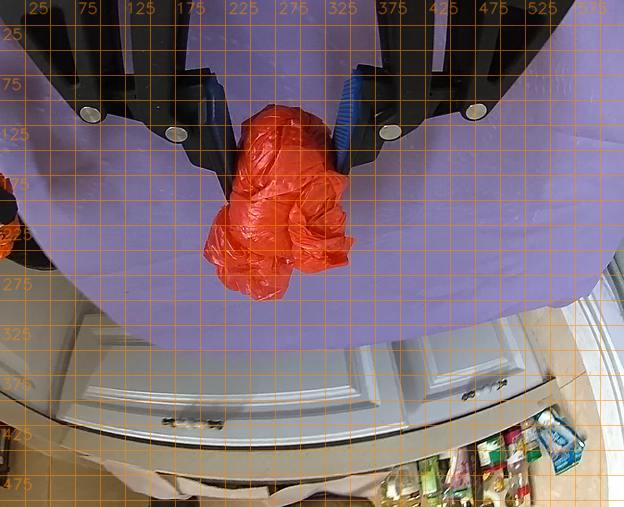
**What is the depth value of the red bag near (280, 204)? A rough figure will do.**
10 cm

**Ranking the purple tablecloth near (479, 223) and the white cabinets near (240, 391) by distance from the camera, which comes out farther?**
the white cabinets

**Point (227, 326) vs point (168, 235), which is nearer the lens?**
point (168, 235)

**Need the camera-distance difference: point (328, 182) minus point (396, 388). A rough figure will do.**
-39 cm

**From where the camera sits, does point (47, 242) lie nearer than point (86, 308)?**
yes

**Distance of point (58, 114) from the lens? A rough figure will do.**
12 cm

